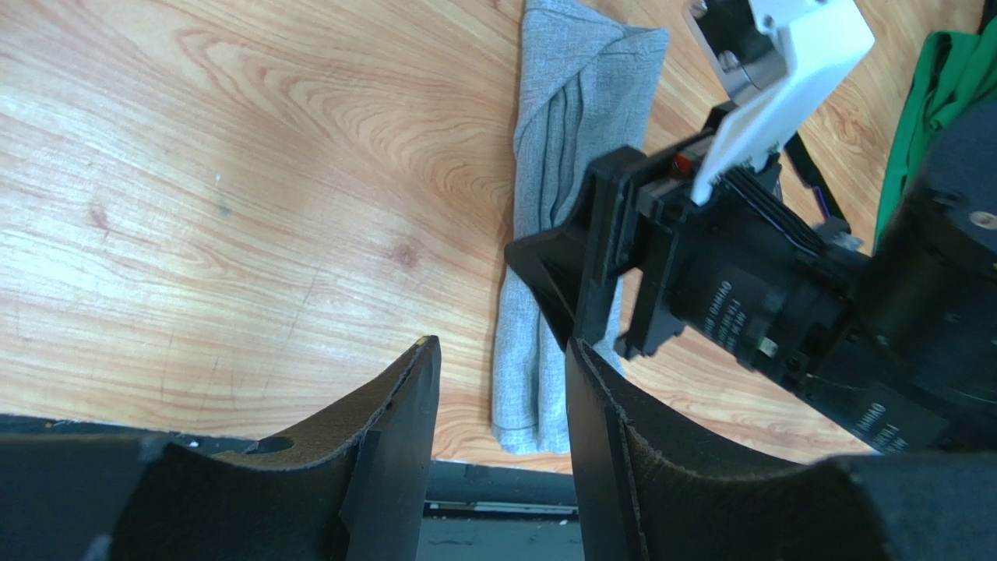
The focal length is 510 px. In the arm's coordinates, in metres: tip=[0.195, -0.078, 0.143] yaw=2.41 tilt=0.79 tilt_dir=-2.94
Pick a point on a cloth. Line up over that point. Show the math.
Cloth: pixel (593, 59)
Going straight down, the gripper lands at: (368, 261)
Error right in the picture ≈ 0.130 m
Error up in the picture ≈ 0.106 m
Picture right, in the arm's axes = (cos(yaw), sin(yaw)) = (cos(2.41), sin(2.41)) = (-0.744, 0.668)
Picture up, in the arm's axes = (-sin(yaw), cos(yaw)) = (-0.668, -0.744)
Move = error right × picture right + error up × picture up = 0.130 × (-0.744, 0.668) + 0.106 × (-0.668, -0.744) = (-0.168, 0.008) m
New position = tip + move = (0.195, -0.078) + (-0.168, 0.008) = (0.027, -0.070) m
Length of the move = √((-0.168)² + 0.008²) = 0.168 m
Lined up already (within 0.02 m)? 0.168 ≥ 0.02, so no
